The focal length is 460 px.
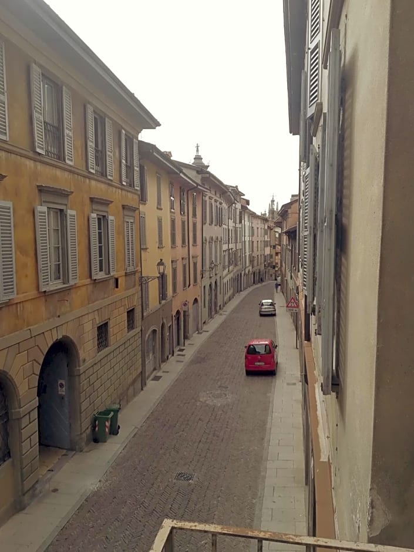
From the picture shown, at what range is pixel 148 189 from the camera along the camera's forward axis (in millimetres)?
20859

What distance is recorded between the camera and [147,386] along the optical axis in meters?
20.0

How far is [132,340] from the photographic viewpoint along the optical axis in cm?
1814

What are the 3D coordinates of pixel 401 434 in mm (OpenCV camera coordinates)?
(948, 772, 2232)

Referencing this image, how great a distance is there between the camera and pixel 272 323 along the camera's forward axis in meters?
36.3

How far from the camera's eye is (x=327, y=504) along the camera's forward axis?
4.45m

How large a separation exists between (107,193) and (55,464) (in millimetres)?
8396

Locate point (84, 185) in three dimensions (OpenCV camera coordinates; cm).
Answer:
(-359, -265, 1339)

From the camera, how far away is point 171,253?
2542cm

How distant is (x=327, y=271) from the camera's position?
3457mm

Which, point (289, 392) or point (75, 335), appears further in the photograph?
point (289, 392)

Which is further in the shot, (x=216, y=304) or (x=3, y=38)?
(x=216, y=304)

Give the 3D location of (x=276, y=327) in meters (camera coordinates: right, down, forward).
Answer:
(5.18, 3.84, 34.25)

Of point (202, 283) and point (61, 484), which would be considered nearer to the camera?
point (61, 484)

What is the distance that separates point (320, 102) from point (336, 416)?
161 inches

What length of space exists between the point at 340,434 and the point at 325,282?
1.29 meters

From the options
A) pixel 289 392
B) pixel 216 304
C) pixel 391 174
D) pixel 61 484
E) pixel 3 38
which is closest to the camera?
pixel 391 174

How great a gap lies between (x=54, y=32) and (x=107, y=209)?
5687 mm

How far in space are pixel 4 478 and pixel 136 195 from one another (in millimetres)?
11553

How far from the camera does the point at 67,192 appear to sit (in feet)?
39.7

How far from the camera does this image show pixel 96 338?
1442 centimetres

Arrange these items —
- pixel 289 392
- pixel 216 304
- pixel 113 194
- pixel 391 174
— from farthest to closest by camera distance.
pixel 216 304 → pixel 289 392 → pixel 113 194 → pixel 391 174

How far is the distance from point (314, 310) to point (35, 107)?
27.3 feet
